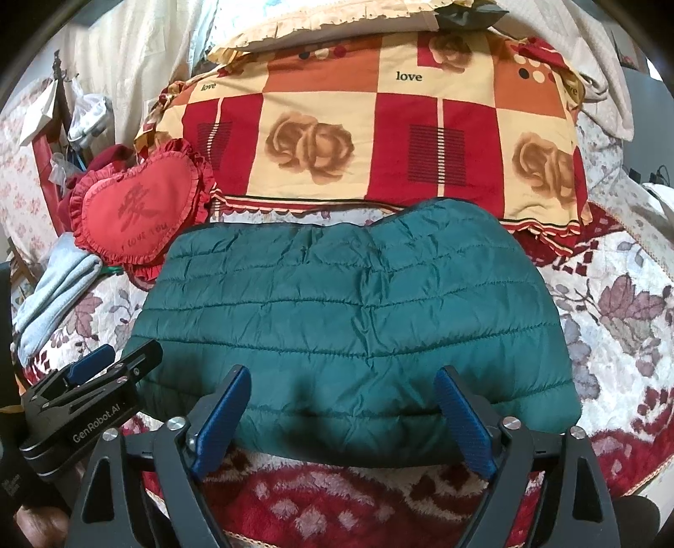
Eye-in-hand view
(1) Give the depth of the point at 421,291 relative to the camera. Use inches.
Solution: Looks like 7.8 inches.
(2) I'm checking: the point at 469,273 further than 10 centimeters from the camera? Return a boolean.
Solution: true
